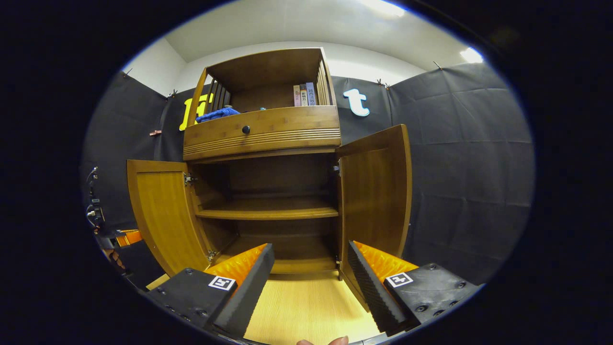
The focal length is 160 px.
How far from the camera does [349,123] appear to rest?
3.369 ft

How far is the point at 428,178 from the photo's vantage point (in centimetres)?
79.3

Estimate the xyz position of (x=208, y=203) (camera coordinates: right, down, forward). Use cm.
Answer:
(-44.1, 13.7, 57.0)

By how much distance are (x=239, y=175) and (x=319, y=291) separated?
2.563 ft

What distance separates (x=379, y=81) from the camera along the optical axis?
3.503 ft

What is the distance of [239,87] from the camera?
705 millimetres

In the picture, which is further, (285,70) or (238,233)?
(238,233)

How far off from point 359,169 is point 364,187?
0.045 meters

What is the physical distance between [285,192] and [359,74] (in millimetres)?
1323

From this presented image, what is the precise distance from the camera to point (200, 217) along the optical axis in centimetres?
49.2

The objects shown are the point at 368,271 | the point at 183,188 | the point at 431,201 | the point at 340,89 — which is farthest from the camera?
the point at 340,89

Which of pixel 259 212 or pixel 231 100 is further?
pixel 231 100

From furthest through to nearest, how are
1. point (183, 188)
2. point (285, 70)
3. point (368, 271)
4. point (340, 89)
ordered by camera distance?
point (340, 89)
point (285, 70)
point (183, 188)
point (368, 271)

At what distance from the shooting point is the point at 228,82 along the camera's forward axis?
615mm

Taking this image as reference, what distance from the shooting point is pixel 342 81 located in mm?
1032

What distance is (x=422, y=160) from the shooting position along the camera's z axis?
0.841 metres

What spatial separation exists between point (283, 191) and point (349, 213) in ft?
1.669

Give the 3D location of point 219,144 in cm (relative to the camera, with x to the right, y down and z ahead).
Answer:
(-28.4, -11.7, 42.8)

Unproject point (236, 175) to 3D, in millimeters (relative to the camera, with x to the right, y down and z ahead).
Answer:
(-407, -8, 818)

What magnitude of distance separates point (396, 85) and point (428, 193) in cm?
106.1

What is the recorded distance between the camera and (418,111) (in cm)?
80.9

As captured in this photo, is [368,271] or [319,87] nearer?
[368,271]

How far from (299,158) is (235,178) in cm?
39.0
